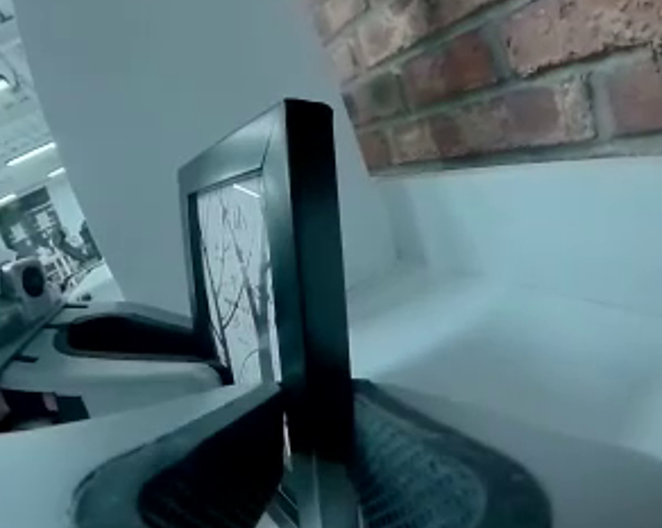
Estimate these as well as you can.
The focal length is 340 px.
Seen from the camera, the spot at (171, 71) lies at a depth of 8.1 inches.
From where the picture was taken, the spot at (606, 143) is about 7.9 inches away.
Between the spot at (438, 193) and the spot at (431, 270), the more distant from the lens is the spot at (431, 270).
In camera coordinates, the spot at (91, 28) has a depth of 6.8 inches.
How much farther the spot at (420, 125) is than the spot at (304, 359) from the camera: 9.5 inches.
The estimated distance from the spot at (431, 270) to the spot at (171, 71) is 10.3 inches.
